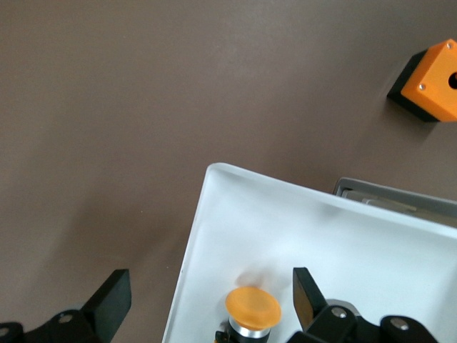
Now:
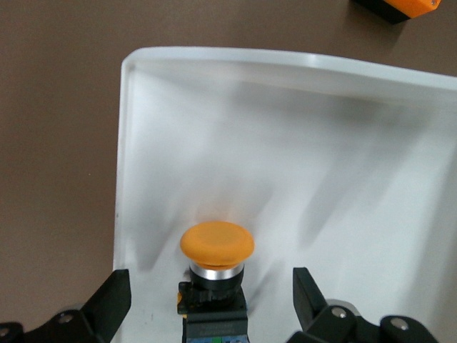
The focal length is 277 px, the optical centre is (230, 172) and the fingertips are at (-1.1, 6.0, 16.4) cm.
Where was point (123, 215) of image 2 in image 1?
[185, 270]
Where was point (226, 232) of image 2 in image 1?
[261, 300]
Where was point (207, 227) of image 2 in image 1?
[246, 291]
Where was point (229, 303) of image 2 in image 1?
out of view
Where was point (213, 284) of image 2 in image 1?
[244, 339]
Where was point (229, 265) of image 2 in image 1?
[259, 328]
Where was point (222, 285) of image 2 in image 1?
[252, 341]
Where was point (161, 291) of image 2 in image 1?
[200, 336]
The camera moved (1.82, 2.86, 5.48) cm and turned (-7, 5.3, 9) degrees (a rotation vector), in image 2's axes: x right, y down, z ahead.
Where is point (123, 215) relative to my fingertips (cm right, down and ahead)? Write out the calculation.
Match in image 1: (185, 270)
Lens distortion: small
With the camera's turn undone = (185, 270) rotated by (7, -5.3, -9) degrees = (174, 242)
Shift in x = 174 - 123 = 51 px
Pixels from centre = 174 - 230 = -56 px
Depth = (focal length × move right - pixels from centre × move ahead) / shift = (277 × 1.82 - (-56) × 5.48) / 51 = (504.14 - (-306.88)) / 51 = 811.02 / 51 = 15.9 cm
Right of the camera = (x - centre x) × depth / focal length = (123 - 230) × 15.9 / 277 = -6.1 cm
Down from the camera = (y - centre y) × depth / focal length = (215 - 172) × 15.9 / 277 = 2.5 cm
From the fingertips = (right, down, depth) - fingertips = (-6.1, 2.5, 15.9) - (-1.1, 6.0, 16.4) = (-5.0, -3.5, -0.5) cm
Between the fingers? no
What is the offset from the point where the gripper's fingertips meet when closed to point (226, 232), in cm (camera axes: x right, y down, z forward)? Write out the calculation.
Match in image 1: (261, 300)
Lens distortion: small
With the camera's turn undone = (261, 300) rotated by (7, -5.3, -9) degrees = (250, 256)
Shift in x = 250 - 226 = 24 px
Pixels from centre = 250 - 230 = 20 px
Depth = (focal length × move right - pixels from centre × move ahead) / shift = (277 × 1.82 - 20 × 5.48) / 24 = (504.14 - 109.6) / 24 = 394.54 / 24 = 16.4 cm
Right of the camera = (x - centre x) × depth / focal length = (226 - 230) × 16.4 / 277 = -0.2 cm
Down from the camera = (y - centre y) × depth / focal length = (232 - 172) × 16.4 / 277 = 3.6 cm
From the fingertips = (right, down, depth) - fingertips = (-0.2, 3.6, 16.4) - (-1.1, 6.0, 16.4) = (0.9, -2.4, 0.0) cm
Between the fingers? no
